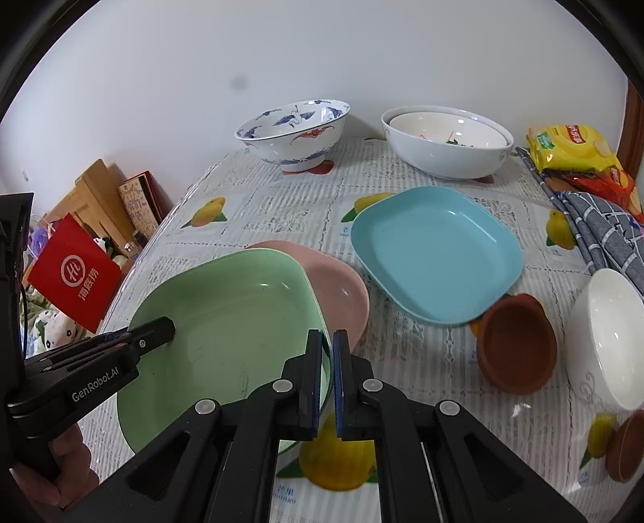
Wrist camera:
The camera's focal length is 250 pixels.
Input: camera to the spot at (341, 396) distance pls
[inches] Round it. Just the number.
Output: 3
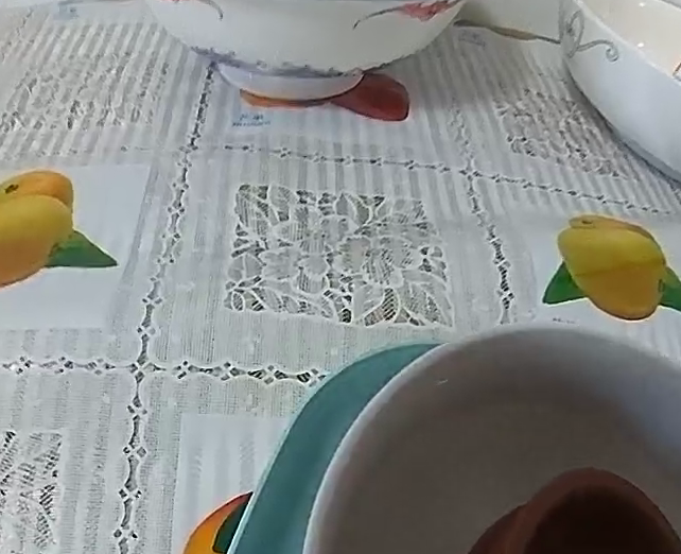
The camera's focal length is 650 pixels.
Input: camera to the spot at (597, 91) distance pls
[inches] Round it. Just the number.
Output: 12
